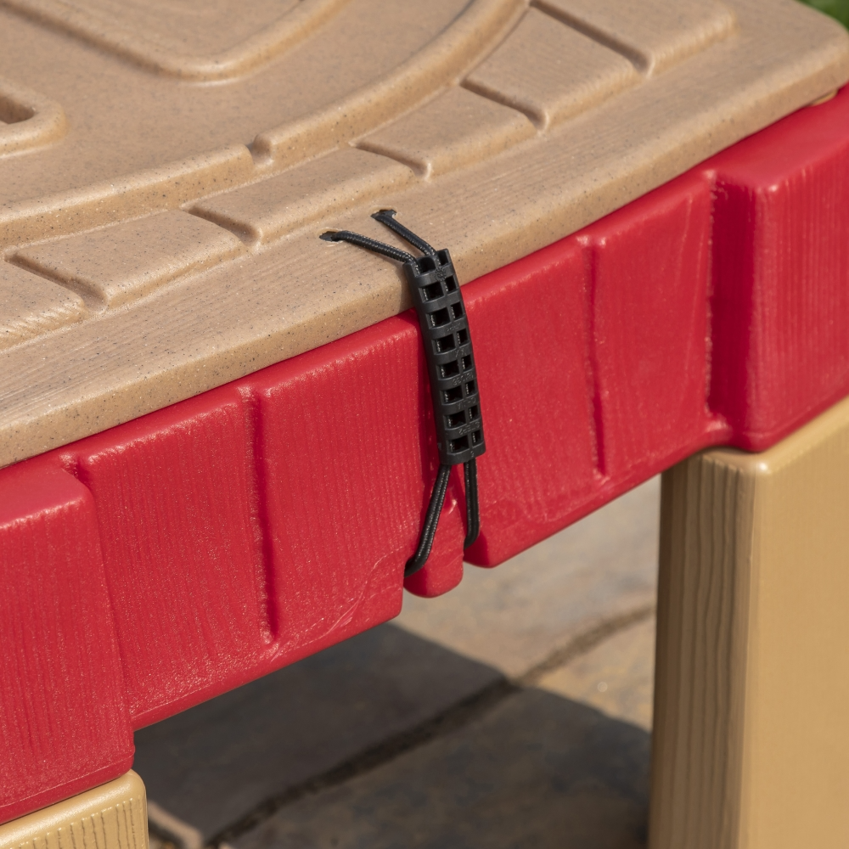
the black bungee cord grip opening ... 2.0 cm
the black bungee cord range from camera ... 88.5 cm
